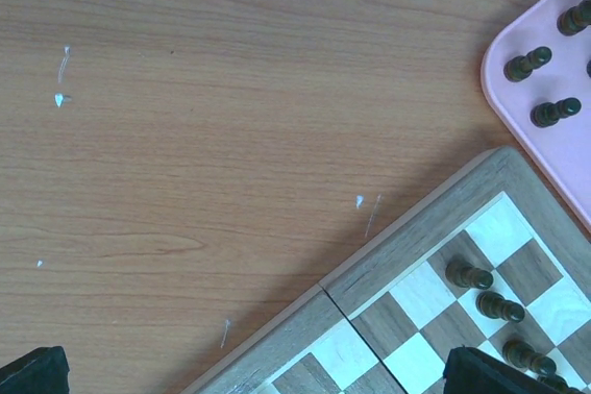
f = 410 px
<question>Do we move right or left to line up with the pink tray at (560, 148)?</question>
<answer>right</answer>
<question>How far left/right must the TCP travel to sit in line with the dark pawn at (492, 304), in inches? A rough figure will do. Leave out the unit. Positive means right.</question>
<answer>+5</answer>
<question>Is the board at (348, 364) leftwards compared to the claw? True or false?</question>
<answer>False.</answer>
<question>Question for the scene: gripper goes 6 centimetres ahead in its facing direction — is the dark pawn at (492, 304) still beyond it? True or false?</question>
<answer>True.</answer>
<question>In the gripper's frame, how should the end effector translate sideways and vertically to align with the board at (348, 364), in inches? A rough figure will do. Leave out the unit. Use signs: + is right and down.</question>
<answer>+2, +4</answer>
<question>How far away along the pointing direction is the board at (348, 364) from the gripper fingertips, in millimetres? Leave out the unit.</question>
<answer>113</answer>
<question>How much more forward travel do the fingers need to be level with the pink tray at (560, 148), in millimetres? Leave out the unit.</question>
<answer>190</answer>
